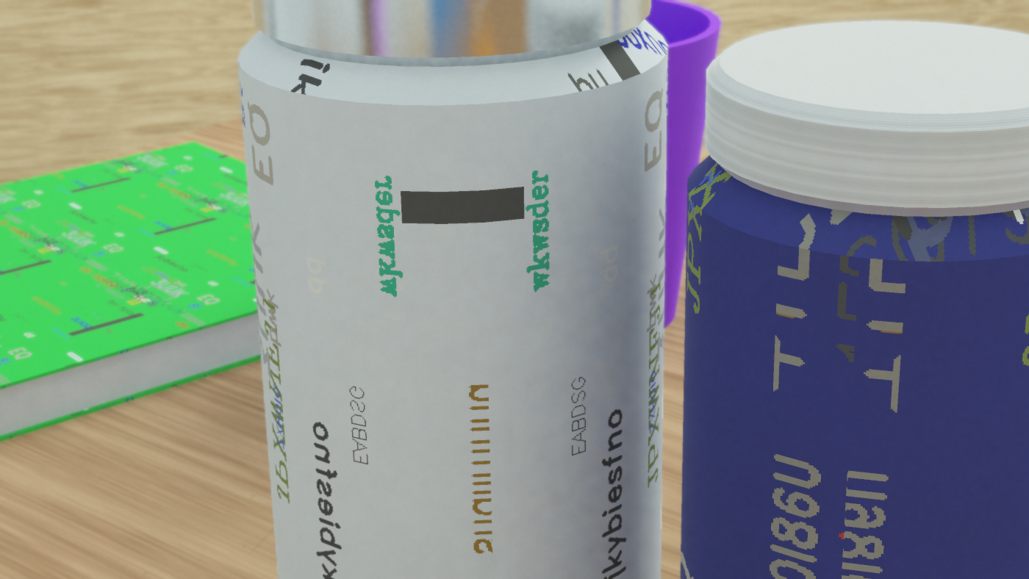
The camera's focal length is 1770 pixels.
At what distance from the camera does point 410,128 appear? Reply in plain English.
From the lens, point 410,128 is about 11.2 in away.

Can you tell how far point 247,206 is from the camera? Reply in plain English.
The range from the camera to point 247,206 is 23.2 in.

Which one is more in the foreground, point 680,377 or point 953,562? Reply in plain English.
Measured from the camera, the closer of point 680,377 and point 953,562 is point 953,562.

